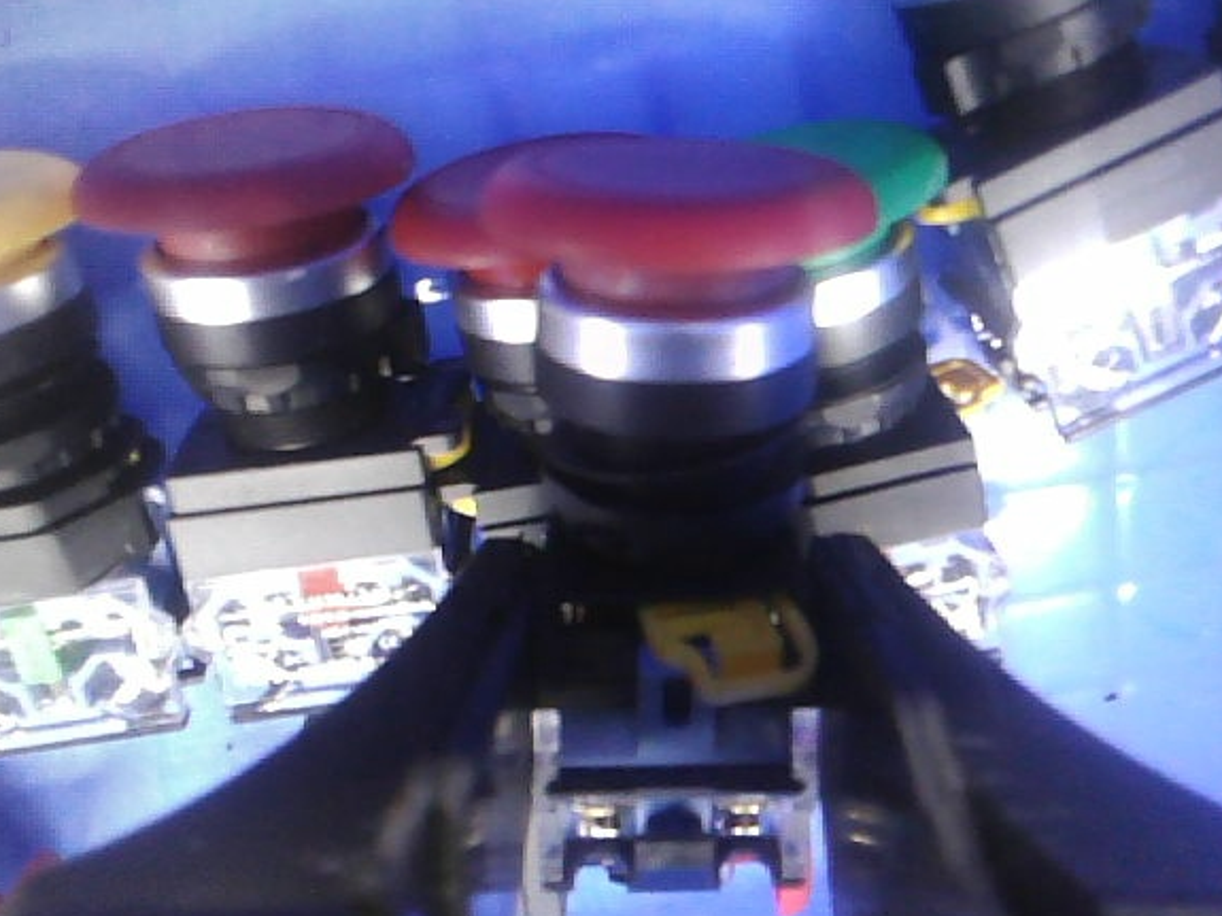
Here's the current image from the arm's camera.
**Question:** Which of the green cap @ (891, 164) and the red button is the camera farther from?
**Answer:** the green cap

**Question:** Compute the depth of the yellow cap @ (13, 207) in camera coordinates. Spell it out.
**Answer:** five inches

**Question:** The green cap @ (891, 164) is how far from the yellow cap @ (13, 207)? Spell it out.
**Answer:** four inches

